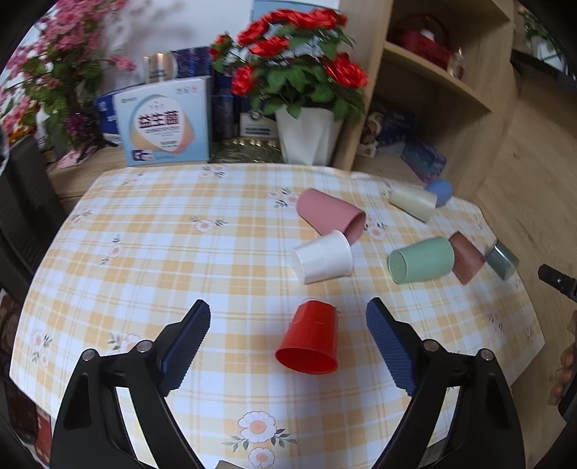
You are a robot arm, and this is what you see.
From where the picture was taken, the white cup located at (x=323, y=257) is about 28 cm away.
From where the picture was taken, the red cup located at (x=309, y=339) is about 19 cm away.
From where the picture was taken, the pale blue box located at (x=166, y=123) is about 46 cm away.
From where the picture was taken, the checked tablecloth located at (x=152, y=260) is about 29 cm away.
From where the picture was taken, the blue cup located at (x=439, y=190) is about 48 cm away.
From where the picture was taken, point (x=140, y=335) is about 21 cm away.
